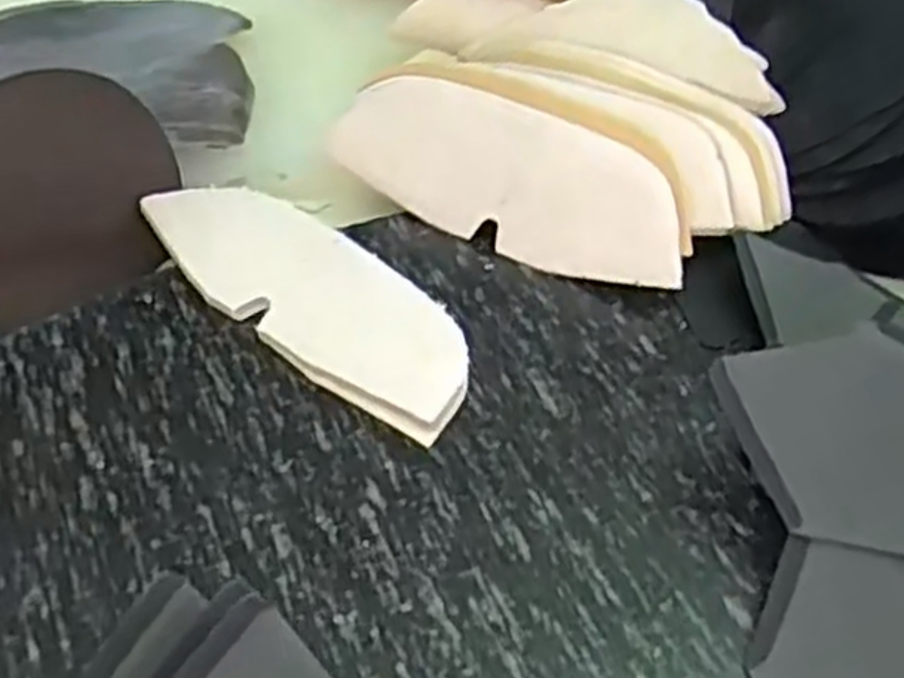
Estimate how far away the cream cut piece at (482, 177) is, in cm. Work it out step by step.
Endpoints: (337, 121), (682, 259)
Physical size ~ 16.4 cm
Apparent size = sqrt((682 - 337)**2 + (259 - 121)**2) = 372 px
Focal length ~ 1000 px
Distance = focal length * physical size / apparent size = 1000 * 16.4 / 372 = 44.1 cm
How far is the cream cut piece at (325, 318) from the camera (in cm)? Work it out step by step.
Endpoints: (148, 197), (451, 421)
Physical size ~ 15.3 cm
Apparent size = sqrt((451 - 148)**2 + (421 - 197)**2) = 377 px
Distance = focal length * physical size / apparent size = 1000 * 15.3 / 377 = 40.6 cm
